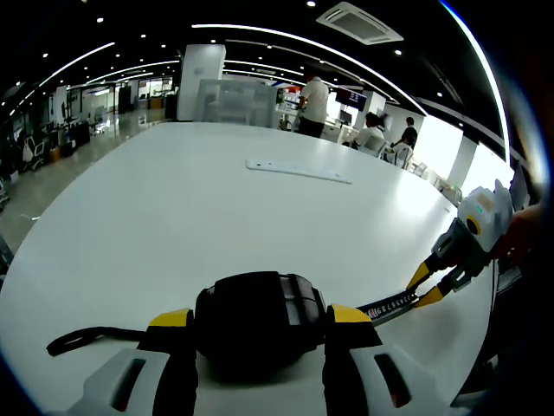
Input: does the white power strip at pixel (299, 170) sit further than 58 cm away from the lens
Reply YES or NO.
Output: NO
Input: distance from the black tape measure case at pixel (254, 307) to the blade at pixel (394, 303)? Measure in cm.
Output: 20 cm
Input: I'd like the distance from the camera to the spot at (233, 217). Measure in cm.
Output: 26 cm
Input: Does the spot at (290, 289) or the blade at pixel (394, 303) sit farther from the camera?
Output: the blade at pixel (394, 303)
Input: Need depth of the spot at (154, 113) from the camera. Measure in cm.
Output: 416 cm
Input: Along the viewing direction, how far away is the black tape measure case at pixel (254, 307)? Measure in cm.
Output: 8 cm
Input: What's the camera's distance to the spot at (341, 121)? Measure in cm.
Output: 351 cm
